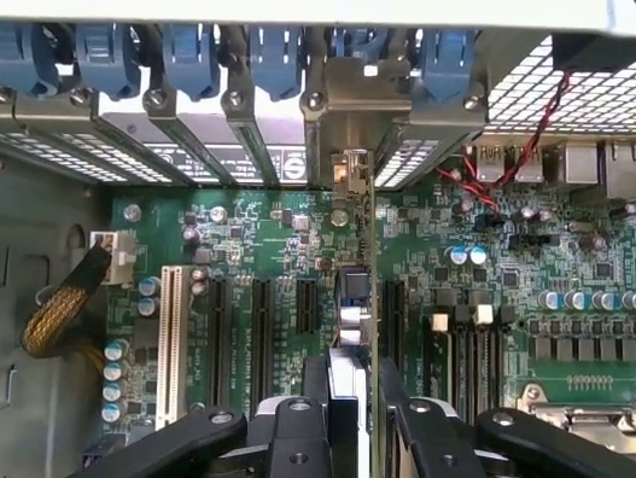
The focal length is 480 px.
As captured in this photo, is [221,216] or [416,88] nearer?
[416,88]

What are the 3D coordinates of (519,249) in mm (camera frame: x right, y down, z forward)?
(97, 5, 229)

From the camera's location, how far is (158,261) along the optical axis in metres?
0.226

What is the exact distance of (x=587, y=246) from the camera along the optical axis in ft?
0.753

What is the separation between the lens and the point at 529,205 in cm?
22.5

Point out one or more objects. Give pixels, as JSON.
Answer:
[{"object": "gpu", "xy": [352, 318]}]

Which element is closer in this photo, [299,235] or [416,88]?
[416,88]

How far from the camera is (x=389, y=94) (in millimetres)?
121

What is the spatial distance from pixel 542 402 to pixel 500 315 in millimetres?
48

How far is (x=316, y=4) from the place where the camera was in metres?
0.080

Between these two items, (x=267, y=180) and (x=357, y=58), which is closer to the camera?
(x=357, y=58)

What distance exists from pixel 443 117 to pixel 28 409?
0.590 ft

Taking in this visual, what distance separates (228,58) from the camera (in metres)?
0.117

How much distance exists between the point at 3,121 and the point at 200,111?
53mm

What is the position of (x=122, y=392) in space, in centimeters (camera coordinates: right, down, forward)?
(-8.9, 7.0, 21.7)

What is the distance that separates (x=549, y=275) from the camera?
0.230 metres

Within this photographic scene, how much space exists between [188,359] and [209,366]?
0.011m

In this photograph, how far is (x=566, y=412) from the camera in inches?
8.73
